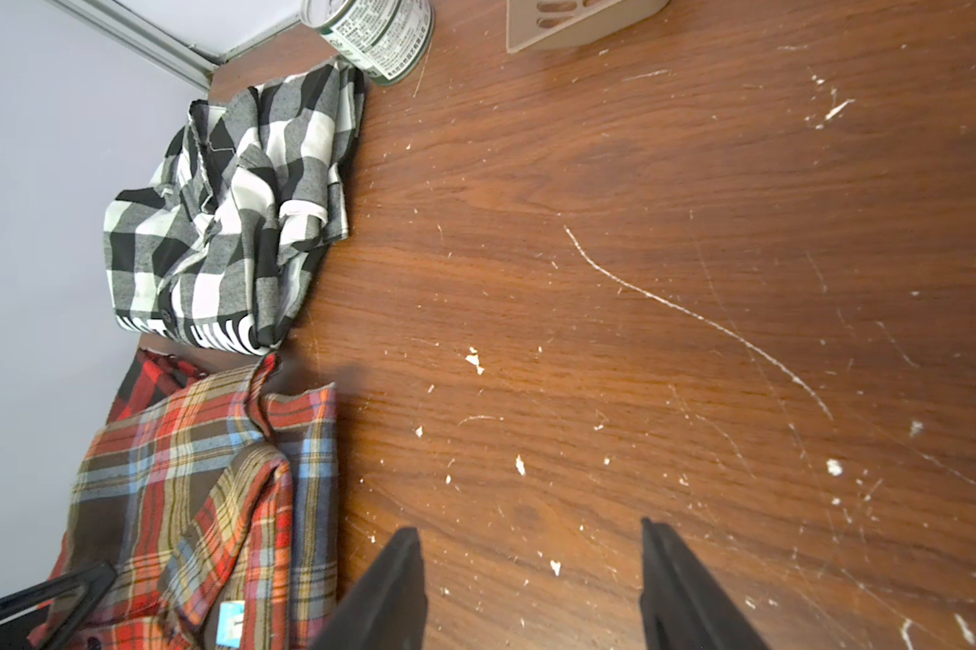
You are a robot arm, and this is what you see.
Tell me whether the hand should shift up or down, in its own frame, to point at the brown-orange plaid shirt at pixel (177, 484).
down
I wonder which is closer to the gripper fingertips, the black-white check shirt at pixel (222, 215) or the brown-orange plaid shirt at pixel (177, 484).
brown-orange plaid shirt
